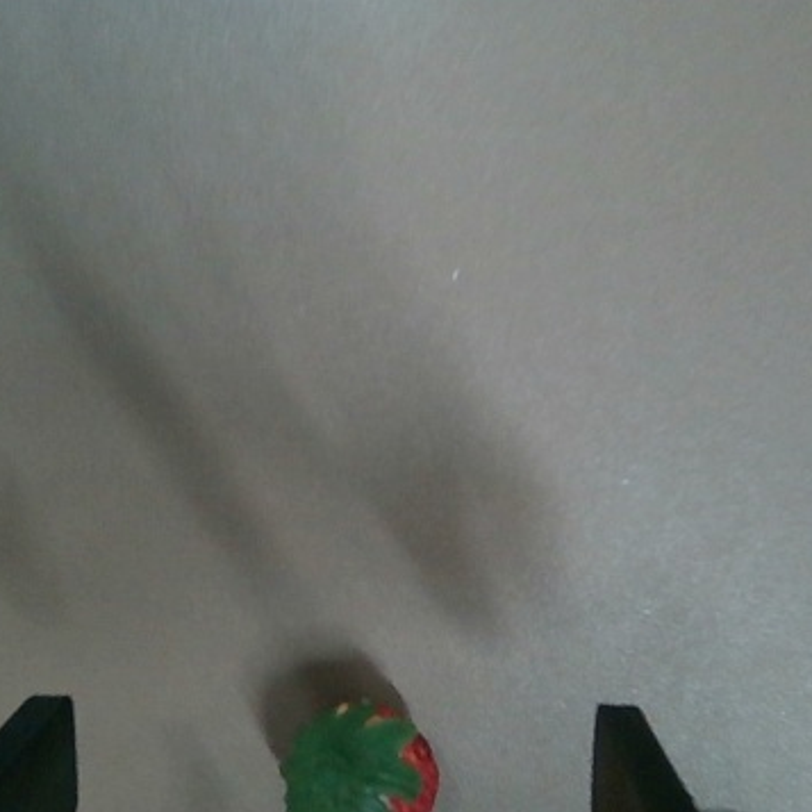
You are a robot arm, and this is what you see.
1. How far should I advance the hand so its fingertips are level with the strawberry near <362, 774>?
0.009 meters
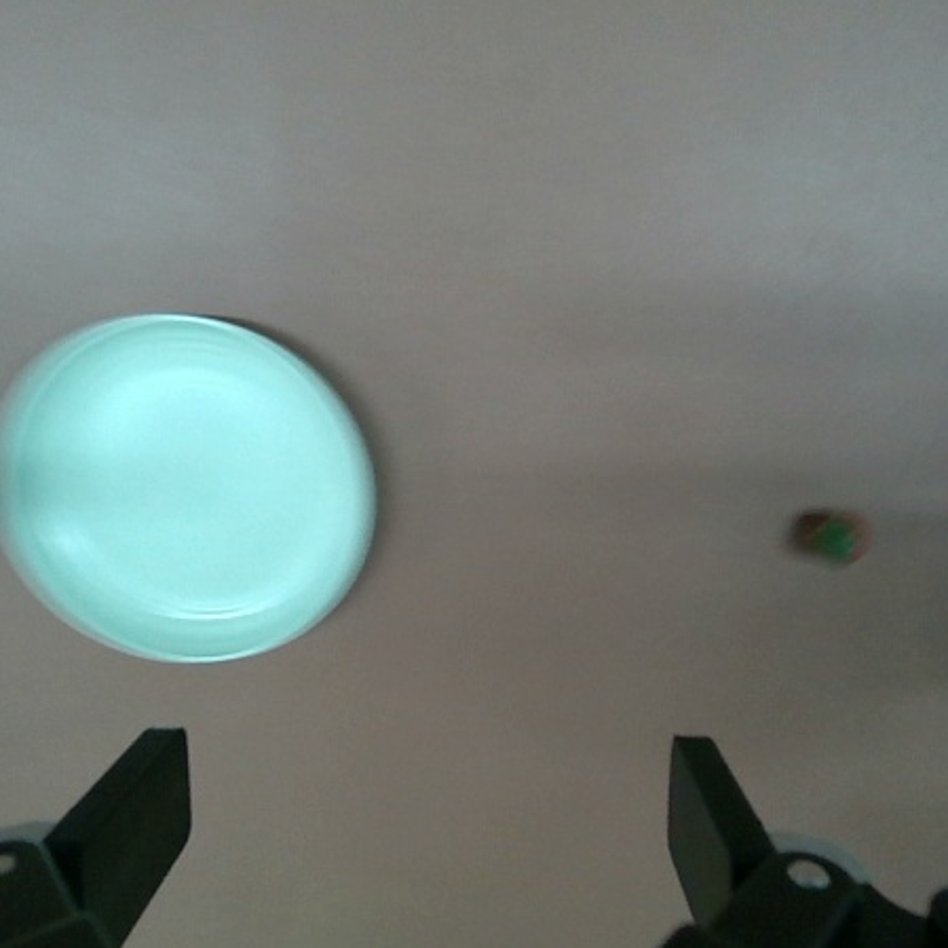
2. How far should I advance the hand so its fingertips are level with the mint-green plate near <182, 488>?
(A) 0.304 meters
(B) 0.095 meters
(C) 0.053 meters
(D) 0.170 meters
A
